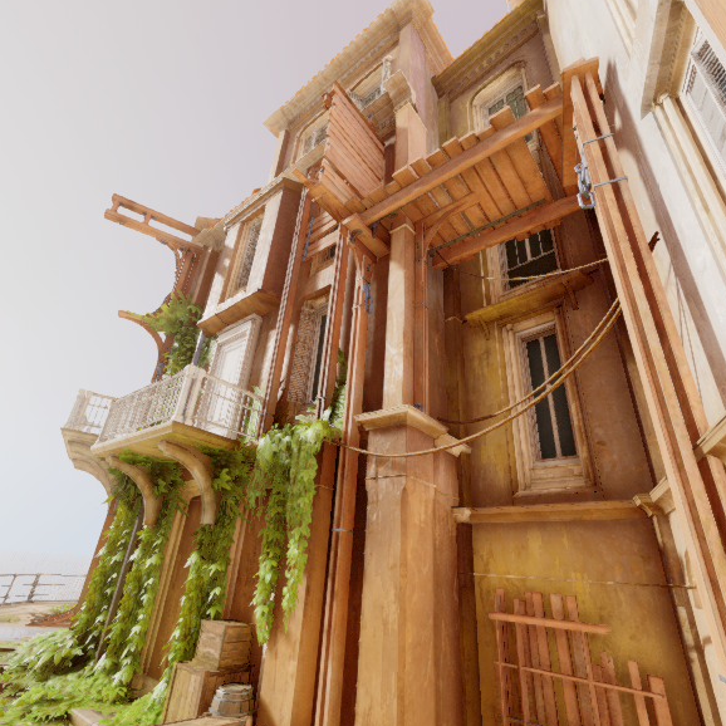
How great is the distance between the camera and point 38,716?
6315 millimetres

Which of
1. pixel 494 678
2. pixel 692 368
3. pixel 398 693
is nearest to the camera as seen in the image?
pixel 692 368

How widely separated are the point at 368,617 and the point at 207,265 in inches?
486

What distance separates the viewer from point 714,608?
8.41 feet

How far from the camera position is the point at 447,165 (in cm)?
671

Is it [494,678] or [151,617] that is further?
[151,617]

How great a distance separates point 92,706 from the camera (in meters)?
6.75

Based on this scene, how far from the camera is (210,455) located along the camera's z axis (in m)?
7.69

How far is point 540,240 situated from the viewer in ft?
27.7

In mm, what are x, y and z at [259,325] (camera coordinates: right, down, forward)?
(-2662, -944, 10290)

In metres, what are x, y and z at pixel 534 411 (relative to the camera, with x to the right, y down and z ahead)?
(3.01, 0.85, 7.08)

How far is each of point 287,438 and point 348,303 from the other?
313 centimetres

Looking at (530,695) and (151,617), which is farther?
(151,617)

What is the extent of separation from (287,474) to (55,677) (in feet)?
20.7

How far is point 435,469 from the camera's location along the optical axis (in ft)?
20.7

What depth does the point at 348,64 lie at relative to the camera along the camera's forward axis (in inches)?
502

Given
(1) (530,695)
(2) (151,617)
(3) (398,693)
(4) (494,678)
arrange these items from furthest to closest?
(2) (151,617) > (4) (494,678) > (1) (530,695) > (3) (398,693)

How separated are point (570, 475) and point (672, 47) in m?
5.19

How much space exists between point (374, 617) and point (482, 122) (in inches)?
466

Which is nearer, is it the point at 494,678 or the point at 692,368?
the point at 692,368

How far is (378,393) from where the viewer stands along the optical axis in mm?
6810

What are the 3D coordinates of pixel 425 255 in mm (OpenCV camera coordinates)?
(1157, -2007, 7576)

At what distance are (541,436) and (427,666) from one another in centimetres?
391
